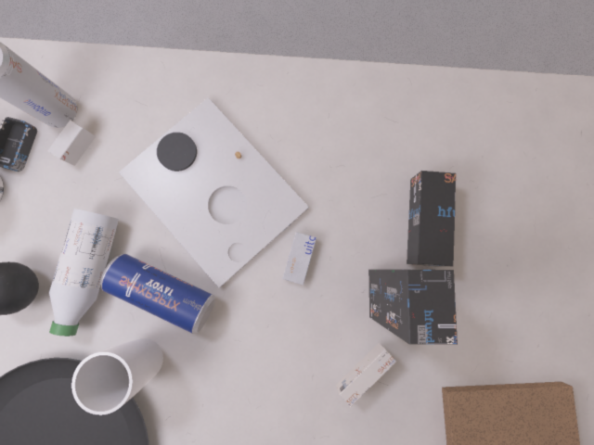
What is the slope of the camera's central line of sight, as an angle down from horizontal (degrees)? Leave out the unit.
83
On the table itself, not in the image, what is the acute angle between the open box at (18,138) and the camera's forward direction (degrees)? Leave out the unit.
15
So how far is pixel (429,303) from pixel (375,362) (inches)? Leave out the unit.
6.4
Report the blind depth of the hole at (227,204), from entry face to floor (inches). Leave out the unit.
0.3
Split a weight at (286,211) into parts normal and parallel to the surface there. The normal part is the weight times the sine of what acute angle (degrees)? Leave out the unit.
90
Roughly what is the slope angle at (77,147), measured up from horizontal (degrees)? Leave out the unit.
90
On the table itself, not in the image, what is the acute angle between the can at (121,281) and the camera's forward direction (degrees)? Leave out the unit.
65
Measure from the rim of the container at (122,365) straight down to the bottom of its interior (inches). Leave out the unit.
3.8
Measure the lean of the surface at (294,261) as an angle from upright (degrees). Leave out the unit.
90
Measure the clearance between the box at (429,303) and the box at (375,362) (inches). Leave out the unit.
1.3
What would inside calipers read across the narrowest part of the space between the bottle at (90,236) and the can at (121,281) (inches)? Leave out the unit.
0.3
